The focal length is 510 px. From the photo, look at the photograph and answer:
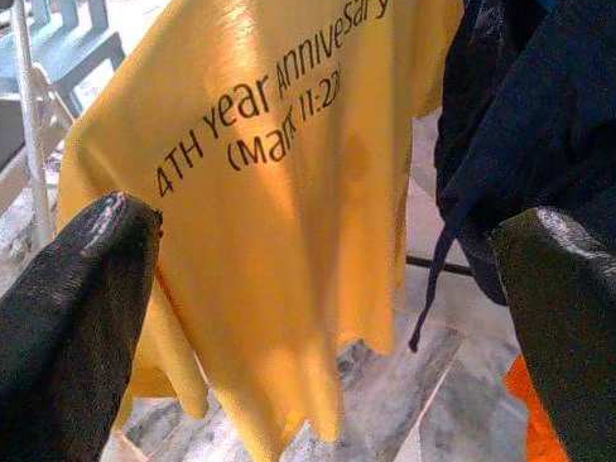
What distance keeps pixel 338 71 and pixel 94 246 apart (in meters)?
0.34

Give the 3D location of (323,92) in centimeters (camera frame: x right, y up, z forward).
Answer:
(1.2, 10.3, 37.6)

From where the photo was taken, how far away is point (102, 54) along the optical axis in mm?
1165

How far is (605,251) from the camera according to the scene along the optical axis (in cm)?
7.9

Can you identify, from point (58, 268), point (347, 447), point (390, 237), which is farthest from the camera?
point (347, 447)

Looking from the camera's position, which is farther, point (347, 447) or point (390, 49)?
point (347, 447)

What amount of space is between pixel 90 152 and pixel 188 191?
0.08 metres

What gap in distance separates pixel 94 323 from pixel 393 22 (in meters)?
0.41

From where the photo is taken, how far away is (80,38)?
1168 millimetres

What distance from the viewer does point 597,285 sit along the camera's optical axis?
74mm

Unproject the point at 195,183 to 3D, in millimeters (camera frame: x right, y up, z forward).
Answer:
(-68, 29, 303)

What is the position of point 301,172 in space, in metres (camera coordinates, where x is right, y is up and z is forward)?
(-0.005, 0.044, 0.379)

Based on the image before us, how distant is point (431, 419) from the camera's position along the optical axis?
2.783 ft

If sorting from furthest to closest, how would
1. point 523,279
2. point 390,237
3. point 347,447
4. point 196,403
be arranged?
1. point 347,447
2. point 390,237
3. point 196,403
4. point 523,279

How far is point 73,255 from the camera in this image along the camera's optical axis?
0.07 meters

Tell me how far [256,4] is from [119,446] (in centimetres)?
76.8

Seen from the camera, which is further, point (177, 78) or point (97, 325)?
point (177, 78)

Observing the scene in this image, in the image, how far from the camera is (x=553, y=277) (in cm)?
8.4

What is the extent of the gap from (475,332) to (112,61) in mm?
1026

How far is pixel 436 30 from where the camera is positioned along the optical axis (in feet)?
1.58

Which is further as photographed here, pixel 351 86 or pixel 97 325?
pixel 351 86

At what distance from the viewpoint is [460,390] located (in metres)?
0.88

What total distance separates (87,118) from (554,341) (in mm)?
211
